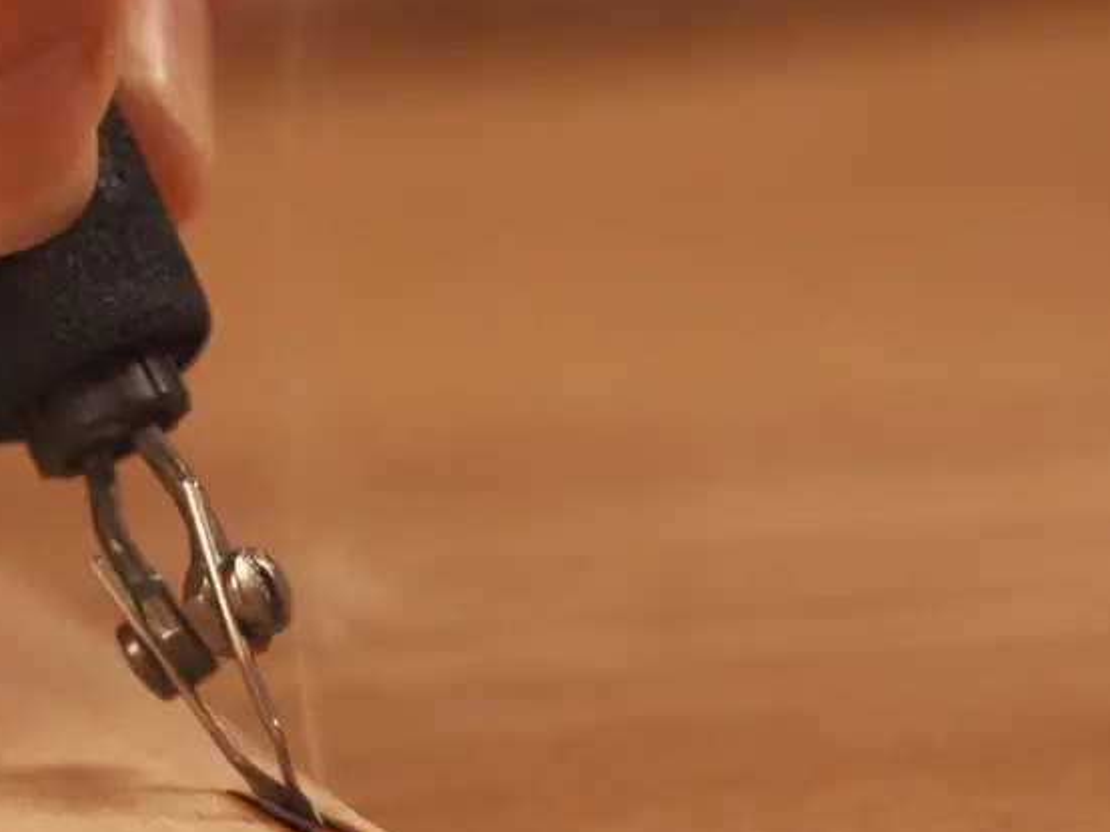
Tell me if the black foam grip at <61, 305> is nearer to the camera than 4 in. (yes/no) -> no
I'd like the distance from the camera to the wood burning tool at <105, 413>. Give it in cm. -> 27.1 cm
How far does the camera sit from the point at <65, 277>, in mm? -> 268 mm
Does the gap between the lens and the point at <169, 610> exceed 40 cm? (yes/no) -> no
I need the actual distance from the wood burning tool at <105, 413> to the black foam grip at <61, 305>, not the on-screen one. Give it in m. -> 0.008 m
